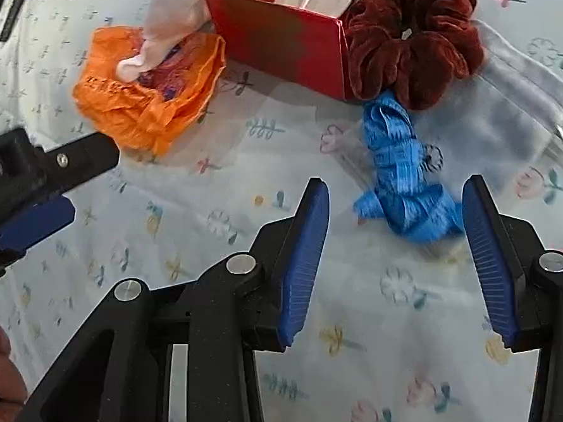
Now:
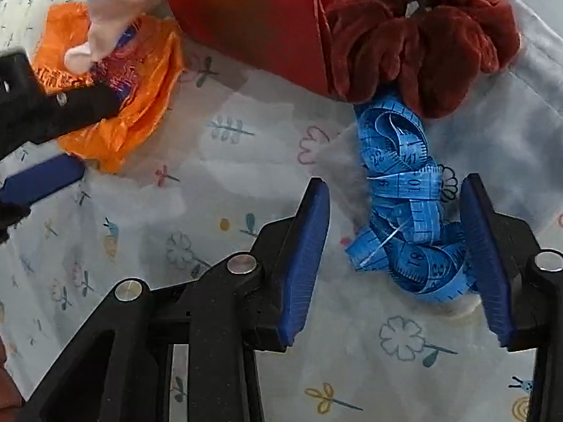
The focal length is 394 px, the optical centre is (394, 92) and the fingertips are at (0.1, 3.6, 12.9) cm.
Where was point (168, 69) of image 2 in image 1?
[213, 68]
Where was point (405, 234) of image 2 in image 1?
[394, 189]
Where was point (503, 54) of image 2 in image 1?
[471, 64]
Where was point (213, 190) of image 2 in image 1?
[249, 174]
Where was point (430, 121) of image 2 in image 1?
[417, 112]
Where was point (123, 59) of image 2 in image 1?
[169, 69]
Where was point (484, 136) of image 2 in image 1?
[460, 122]
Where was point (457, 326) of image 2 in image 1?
[442, 270]
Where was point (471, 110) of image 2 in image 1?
[448, 103]
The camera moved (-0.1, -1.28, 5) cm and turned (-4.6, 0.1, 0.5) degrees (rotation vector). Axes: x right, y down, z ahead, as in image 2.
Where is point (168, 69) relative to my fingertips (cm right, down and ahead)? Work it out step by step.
In image 1: (213, 68)
Lens distortion: too large to triangulate
Estimated depth ≈ 16.5 cm
Right of the camera ≈ -10.8 cm
Down from the camera ≈ -1.1 cm
Offset = (right, down, depth) − fingertips = (-10.8, -1.1, 16.5) − (0.1, 3.6, 12.9) = (-10.9, -4.7, 3.6) cm
Between the fingers? no
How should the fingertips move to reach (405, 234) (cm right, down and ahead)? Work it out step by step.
In image 1: (394, 189)
Lens distortion: small
Corrected for the turn = (394, 189) rotated by (4.6, -0.1, -0.5) degrees = (394, 156)
Shift in y = 156 − 234 = -78 px
Pixels from centre = 156 − 92 = 64 px
Depth = (focal length × move down − pixels from centre × move ahead) / shift = (394 × (-1.28) − 64 × 5) / (-78) = (-504.32 − 320) / (-78) = -824.32 / (-78) = 10.6 cm
Right of the camera ≈ 0.3 cm
Down from the camera ≈ 4.0 cm
Offset = (right, down, depth) − fingertips = (0.3, 4.0, 10.6) − (0.1, 3.6, 12.9) = (0.2, 0.4, -2.3) cm
Between the fingers? yes
